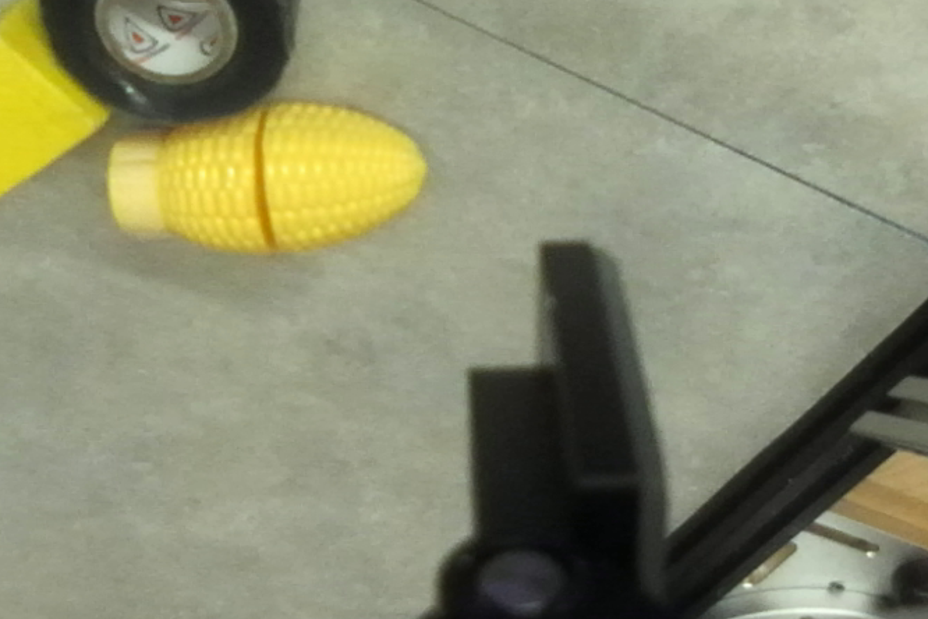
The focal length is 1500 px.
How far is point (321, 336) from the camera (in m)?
0.453
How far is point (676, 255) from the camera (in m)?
0.425
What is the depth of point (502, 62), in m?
0.380
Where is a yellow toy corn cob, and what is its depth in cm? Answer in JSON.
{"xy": [289, 176], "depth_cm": 36.7}
